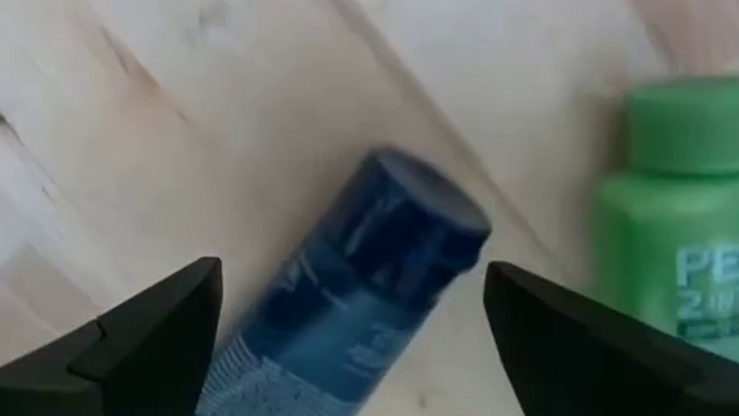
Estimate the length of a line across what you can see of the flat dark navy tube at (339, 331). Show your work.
True size ≈ 3.1 cm
Opposite edges: (273, 281), (387, 368)
Apparent size = √((387 − 273)² + (368 − 281)²) = 143 px
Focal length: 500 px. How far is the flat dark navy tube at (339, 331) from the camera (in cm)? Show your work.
Distance from the camera = focal length × true size ÷ apparent size = 500 × 3.1 ÷ 143 = 10.8 cm
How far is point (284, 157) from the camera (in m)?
0.12
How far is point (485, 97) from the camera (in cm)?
11.0
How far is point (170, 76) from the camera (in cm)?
11.1
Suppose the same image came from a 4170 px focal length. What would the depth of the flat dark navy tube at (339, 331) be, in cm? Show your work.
Distance from the camera = focal length × true size ÷ apparent size = 4170 × 3.1 ÷ 143 = 90.4 cm
